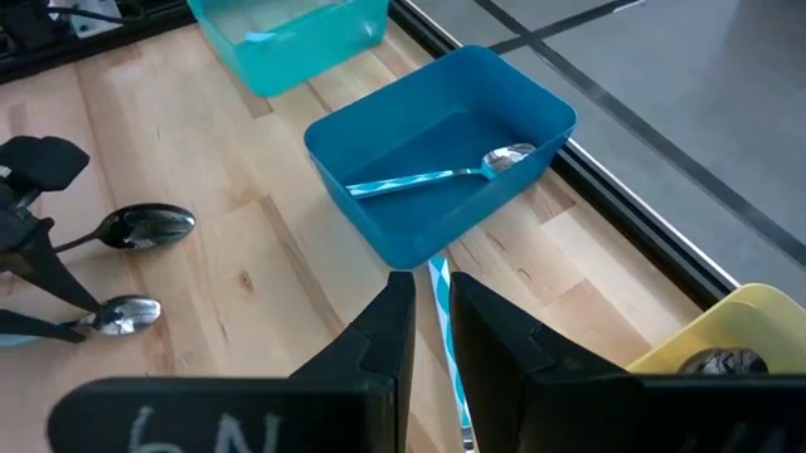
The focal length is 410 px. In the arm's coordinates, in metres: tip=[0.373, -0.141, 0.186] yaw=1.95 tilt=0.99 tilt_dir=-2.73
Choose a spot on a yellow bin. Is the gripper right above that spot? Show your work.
Yellow bin: pixel (738, 330)
Where the gripper would land: (431, 424)
Offset right in the image ≈ 0.188 m
Offset up in the image ≈ 0.043 m
Image right, in the arm's axes = (cos(yaw), sin(yaw)) = (cos(1.95), sin(1.95)) = (-0.370, 0.929)
Image up, in the arm's axes = (-sin(yaw), cos(yaw)) = (-0.929, -0.370)
Move = offset right × image right + offset up × image up = 0.188 × (-0.370, 0.929) + 0.043 × (-0.929, -0.370) = (-0.110, 0.159) m
New position = tip + move = (0.373, -0.141) + (-0.110, 0.159) = (0.263, 0.018) m
Distance to move = √((-0.110)² + 0.159²) = 0.193 m
Lined up (within 0.02 m)? 0.193 ≥ 0.02, so no
